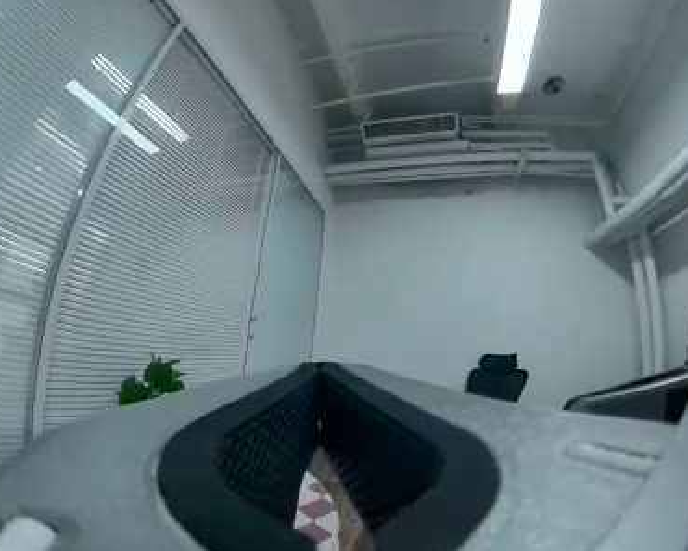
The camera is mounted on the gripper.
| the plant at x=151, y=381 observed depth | 79.1 cm. |
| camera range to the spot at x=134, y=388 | 73.4 cm. |
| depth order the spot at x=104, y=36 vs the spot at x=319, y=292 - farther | The spot at x=319, y=292. |
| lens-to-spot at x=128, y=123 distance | 75.2 cm. |
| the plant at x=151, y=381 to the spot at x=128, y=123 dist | 91.1 cm. |
